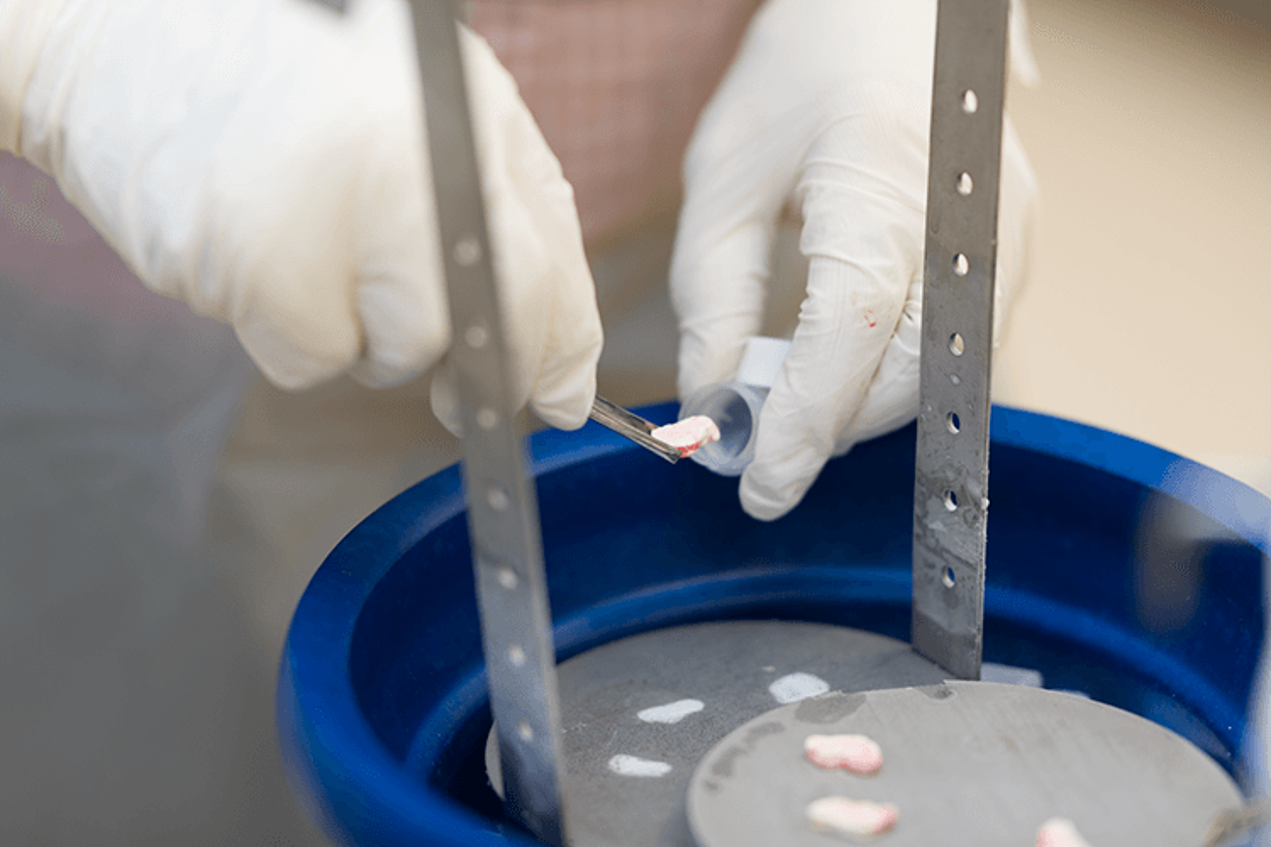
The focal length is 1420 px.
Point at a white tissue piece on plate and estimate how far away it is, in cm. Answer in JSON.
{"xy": [851, 817], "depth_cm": 25.3}
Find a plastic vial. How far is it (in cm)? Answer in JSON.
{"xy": [738, 407], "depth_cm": 35.5}
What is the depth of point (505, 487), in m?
0.230
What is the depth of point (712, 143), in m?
0.391
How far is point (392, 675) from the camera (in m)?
0.306
